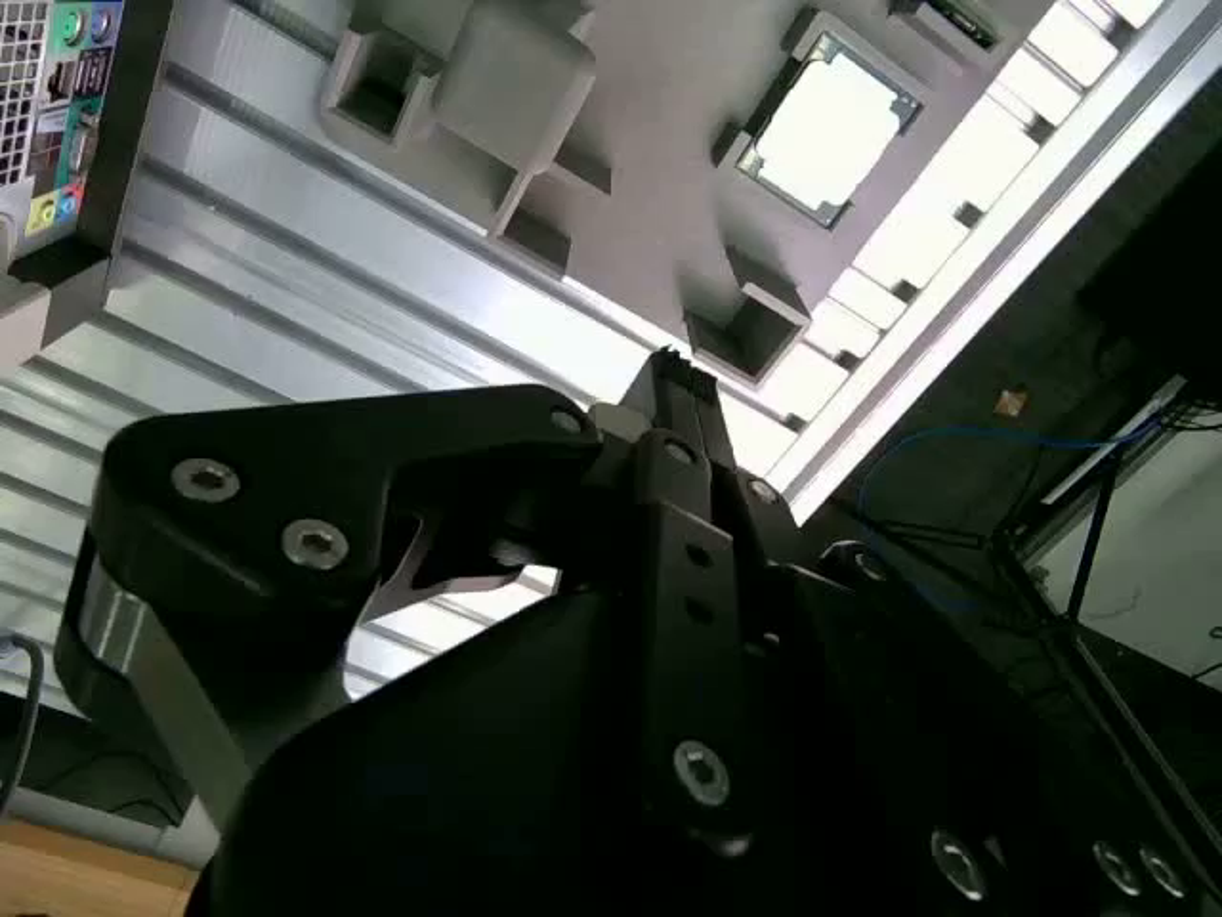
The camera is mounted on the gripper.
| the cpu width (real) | 44mm |
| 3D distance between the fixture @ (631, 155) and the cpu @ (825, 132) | 74mm |
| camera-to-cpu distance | 281mm |
